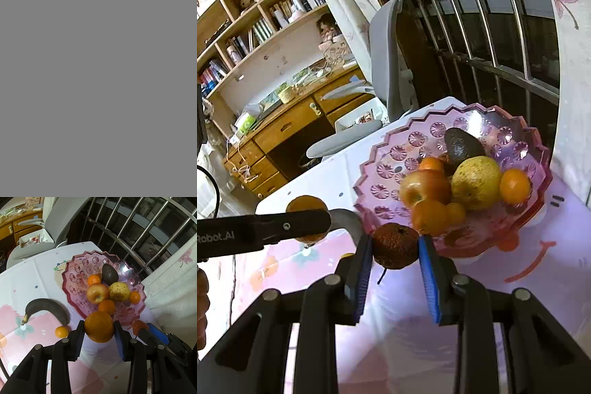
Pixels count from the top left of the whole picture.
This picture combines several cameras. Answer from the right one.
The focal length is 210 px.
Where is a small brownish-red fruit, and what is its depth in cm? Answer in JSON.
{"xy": [396, 245], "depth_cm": 11.4}
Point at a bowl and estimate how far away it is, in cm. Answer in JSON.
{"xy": [391, 152], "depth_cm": 35.8}
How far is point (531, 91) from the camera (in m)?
0.341
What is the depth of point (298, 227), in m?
0.127
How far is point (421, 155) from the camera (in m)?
0.364
